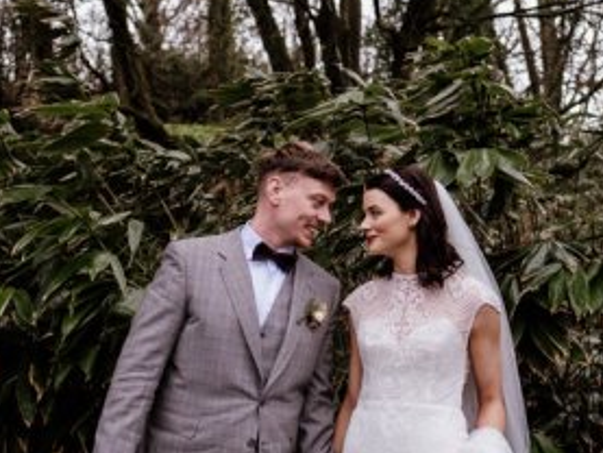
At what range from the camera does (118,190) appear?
3575 millimetres

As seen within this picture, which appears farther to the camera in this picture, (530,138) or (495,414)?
(530,138)

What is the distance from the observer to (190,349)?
8.03 feet

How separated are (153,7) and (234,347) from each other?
10810 mm

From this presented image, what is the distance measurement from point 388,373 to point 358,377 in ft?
0.56

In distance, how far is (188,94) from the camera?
40.2 feet

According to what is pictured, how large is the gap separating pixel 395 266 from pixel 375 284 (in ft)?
0.24

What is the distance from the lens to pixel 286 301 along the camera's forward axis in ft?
8.32

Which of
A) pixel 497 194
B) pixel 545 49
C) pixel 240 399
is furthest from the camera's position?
pixel 545 49

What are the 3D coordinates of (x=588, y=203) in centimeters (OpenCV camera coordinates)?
(100, -8, 356)

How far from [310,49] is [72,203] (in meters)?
5.70

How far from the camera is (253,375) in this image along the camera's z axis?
2456 mm

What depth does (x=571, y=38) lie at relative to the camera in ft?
30.2

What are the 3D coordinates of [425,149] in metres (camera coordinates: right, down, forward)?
(0.37, -0.23, 3.05)

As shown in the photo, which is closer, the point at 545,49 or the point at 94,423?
the point at 94,423

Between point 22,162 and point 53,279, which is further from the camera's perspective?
point 22,162

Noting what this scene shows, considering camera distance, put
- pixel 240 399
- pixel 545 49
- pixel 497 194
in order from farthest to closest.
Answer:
pixel 545 49
pixel 497 194
pixel 240 399

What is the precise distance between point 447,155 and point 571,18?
6.30 m

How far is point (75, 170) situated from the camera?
10.8 feet

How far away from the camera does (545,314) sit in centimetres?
293

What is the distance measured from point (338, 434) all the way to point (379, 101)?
113cm

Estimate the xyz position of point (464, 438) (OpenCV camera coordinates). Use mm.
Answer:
(410, 534, 2525)

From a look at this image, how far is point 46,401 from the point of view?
122 inches
